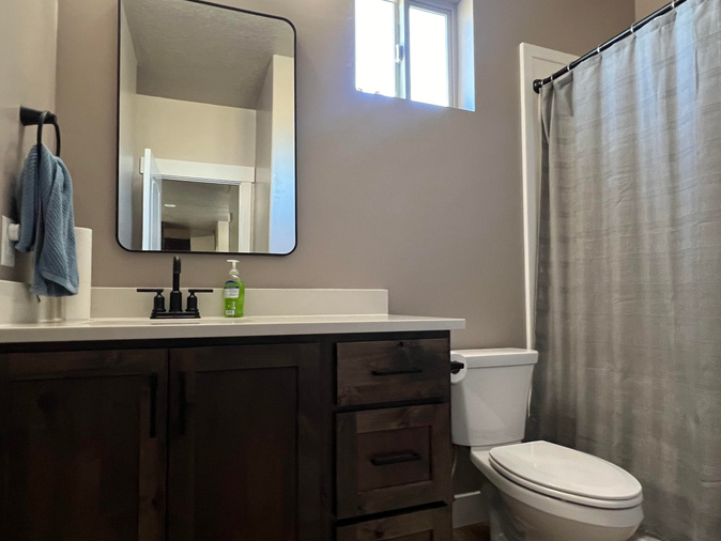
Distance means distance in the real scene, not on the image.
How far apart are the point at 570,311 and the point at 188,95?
66.3 inches

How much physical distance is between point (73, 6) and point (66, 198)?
0.78 metres

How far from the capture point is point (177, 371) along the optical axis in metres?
1.00

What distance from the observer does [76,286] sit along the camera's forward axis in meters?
1.13

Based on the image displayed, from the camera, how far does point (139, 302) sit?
1459 millimetres

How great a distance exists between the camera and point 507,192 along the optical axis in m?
2.06

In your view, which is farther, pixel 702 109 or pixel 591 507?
pixel 702 109

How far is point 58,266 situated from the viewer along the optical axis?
107 centimetres

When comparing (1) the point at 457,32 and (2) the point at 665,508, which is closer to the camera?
(2) the point at 665,508

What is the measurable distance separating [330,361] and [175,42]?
1265 millimetres

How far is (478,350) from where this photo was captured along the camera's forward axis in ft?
6.09

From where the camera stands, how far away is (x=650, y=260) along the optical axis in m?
1.56

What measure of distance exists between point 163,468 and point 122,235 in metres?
0.82

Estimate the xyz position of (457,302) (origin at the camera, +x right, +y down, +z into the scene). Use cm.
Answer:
(41, 14, 193)

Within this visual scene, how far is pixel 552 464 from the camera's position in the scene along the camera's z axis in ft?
4.51

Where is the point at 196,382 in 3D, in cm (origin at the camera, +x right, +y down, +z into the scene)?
(-37, 25, 101)

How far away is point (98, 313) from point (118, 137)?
0.58 meters

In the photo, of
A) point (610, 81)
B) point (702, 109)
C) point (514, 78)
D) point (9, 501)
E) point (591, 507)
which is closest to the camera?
point (9, 501)

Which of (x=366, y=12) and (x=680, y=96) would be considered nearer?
(x=680, y=96)

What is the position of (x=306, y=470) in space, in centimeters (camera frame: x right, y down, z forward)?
(-13, 50, 110)

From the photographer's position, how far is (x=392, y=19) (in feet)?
6.84

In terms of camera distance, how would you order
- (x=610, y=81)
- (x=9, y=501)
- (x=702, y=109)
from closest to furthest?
(x=9, y=501) → (x=702, y=109) → (x=610, y=81)

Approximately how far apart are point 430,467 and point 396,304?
716 mm
